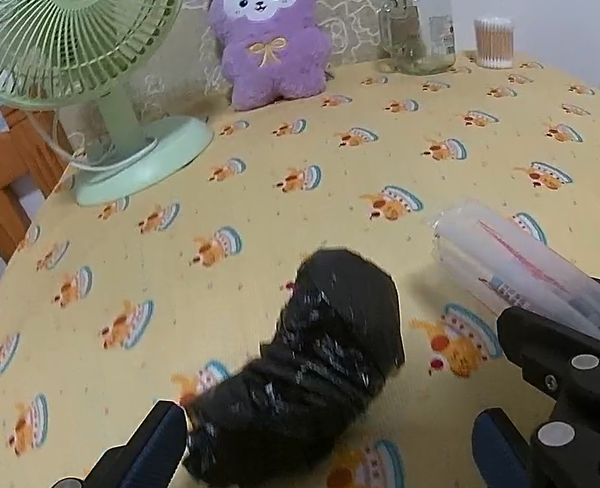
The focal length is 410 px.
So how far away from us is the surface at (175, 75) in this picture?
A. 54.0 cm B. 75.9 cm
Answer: A. 54.0 cm
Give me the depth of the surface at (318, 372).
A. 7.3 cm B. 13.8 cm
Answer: B. 13.8 cm
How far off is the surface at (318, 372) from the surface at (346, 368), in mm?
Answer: 10 mm.
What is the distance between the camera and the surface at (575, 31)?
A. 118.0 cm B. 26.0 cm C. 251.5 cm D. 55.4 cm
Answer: D. 55.4 cm
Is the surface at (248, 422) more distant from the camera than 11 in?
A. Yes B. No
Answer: B. No
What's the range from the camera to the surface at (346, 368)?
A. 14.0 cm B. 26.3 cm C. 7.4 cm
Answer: A. 14.0 cm
